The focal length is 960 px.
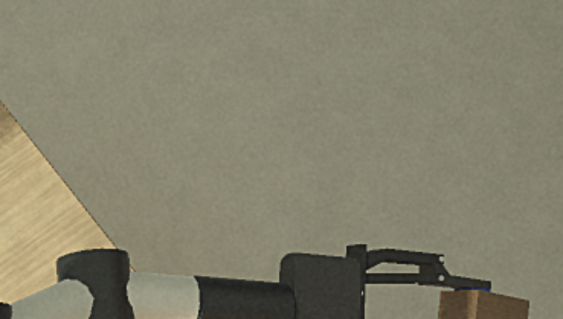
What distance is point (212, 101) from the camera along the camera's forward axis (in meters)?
1.849

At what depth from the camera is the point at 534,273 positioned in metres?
1.870

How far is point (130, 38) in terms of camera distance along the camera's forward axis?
1856mm

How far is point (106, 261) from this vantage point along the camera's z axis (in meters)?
0.644
